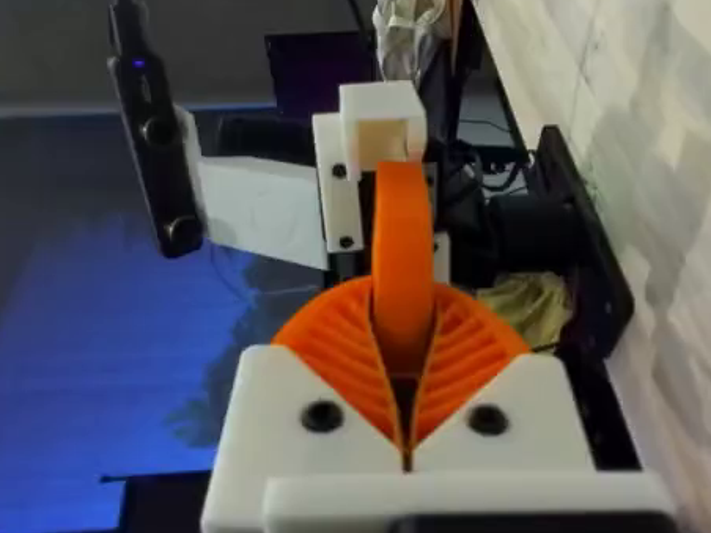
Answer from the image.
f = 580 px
How much distance separates the camera from the point at column 60, row 29?
(A) 265 cm
(B) 1948 cm
(C) 1001 cm
(D) 515 cm

A

what is distance of the point at column 244, row 294 to the camera
(A) 243 cm
(B) 134 cm

A

Estimate depth: the point at column 269, row 25.
(A) 175 cm
(B) 270 cm

B

Work out which of the point at column 494, row 58 and the point at column 574, row 173 is closer to the camera.
(A) the point at column 494, row 58
(B) the point at column 574, row 173

B

